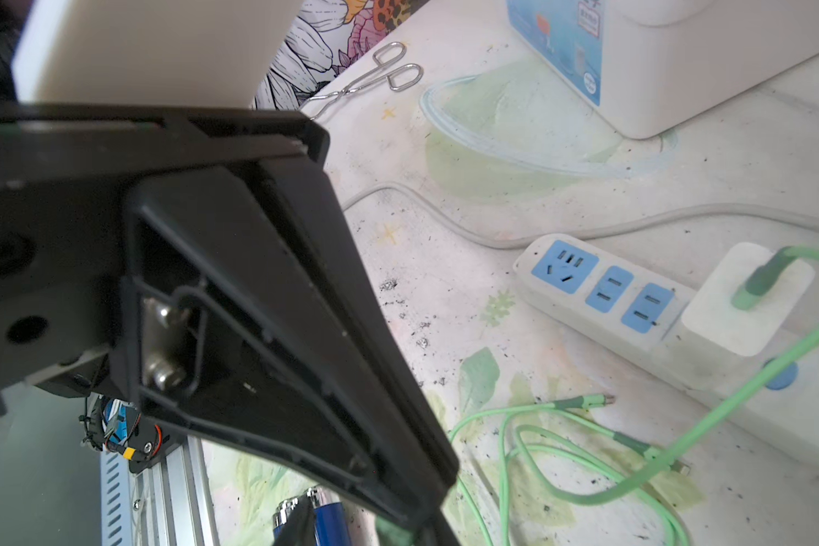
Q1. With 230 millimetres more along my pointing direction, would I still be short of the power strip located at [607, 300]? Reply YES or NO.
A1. NO.

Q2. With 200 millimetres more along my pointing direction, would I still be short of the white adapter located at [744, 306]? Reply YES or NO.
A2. NO.

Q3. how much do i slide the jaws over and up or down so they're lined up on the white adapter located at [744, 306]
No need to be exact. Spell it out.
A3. Right: one hundred seventy-eight millimetres, up: nine millimetres.

